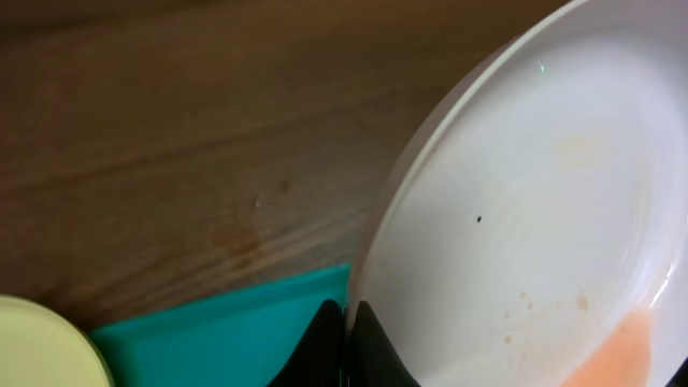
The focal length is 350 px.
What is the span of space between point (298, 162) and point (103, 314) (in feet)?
0.625

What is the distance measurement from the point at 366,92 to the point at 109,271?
263mm

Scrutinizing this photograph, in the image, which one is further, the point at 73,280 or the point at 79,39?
the point at 79,39

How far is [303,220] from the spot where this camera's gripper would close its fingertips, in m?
0.197

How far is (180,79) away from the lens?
327 mm

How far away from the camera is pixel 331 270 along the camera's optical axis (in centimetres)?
27.4

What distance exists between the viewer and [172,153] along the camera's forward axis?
30.4cm

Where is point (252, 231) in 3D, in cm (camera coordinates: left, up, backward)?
(7.7, -3.0, -28.5)

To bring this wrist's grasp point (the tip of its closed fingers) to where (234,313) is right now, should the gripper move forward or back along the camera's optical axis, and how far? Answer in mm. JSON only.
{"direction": "forward", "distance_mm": 168}

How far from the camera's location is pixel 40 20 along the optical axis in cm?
33.7

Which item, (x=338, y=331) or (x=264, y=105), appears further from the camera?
(x=264, y=105)

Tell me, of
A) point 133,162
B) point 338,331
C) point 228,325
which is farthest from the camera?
point 133,162

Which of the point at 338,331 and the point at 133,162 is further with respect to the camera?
the point at 133,162

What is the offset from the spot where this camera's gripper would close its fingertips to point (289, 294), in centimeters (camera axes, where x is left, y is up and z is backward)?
(4.2, -4.2, -17.0)

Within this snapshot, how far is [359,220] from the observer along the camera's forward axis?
0.289 metres

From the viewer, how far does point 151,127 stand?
1.022ft

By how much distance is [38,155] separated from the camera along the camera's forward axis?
11.85 inches

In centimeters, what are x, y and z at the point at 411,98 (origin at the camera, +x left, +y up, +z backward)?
(-6.1, 9.0, -32.6)

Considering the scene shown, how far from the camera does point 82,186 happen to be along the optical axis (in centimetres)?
29.4

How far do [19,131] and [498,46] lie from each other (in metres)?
0.453

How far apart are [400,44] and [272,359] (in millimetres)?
303

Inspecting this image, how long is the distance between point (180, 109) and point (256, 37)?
4.05 inches

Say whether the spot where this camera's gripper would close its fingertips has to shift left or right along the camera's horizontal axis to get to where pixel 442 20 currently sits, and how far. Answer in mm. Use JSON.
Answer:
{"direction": "right", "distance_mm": 99}

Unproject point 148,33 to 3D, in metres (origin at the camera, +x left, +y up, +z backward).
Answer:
(0.195, 0.159, -0.342)

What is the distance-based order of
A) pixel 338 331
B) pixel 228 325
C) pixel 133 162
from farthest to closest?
pixel 133 162, pixel 228 325, pixel 338 331

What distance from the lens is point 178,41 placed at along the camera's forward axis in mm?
340

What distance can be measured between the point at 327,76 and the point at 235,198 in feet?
0.466
